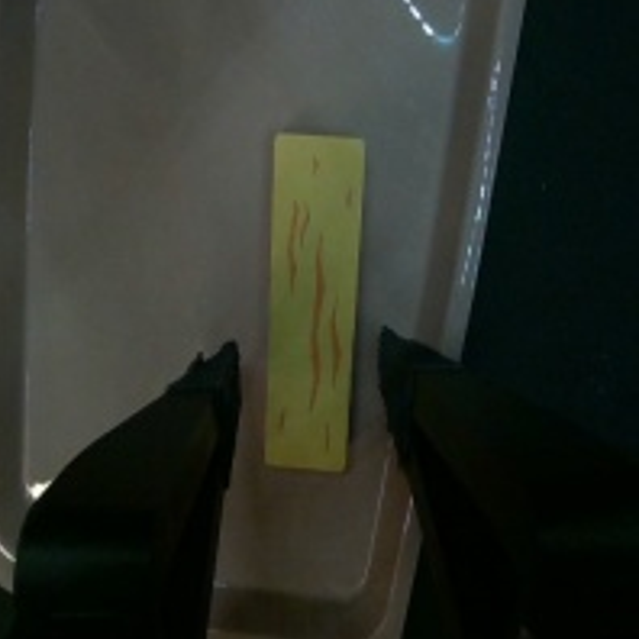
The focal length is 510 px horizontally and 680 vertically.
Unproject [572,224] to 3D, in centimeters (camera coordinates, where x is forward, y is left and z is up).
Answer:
(14.9, -7.3, 2.1)

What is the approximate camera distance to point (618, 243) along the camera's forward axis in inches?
5.90

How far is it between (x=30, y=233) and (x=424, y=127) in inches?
4.80

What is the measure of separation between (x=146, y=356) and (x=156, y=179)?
4.1 cm

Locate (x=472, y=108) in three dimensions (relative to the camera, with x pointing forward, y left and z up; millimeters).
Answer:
(141, -42, 44)

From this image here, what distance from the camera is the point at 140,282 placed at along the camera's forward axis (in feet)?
0.50

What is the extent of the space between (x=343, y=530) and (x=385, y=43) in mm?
110

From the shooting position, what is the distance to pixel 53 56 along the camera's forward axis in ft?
0.47

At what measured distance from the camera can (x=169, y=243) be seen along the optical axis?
0.15 metres

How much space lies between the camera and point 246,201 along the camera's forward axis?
0.15 m

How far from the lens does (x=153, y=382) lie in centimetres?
15.7

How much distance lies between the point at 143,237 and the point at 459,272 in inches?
3.68

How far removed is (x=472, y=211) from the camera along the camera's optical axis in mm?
143

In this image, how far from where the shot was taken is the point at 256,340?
0.15 m

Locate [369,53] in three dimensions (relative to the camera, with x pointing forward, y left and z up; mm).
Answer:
(141, -14, 56)

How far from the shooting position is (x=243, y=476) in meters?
0.16

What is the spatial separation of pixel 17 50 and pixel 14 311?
2.34 inches

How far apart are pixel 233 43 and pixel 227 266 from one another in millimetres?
48
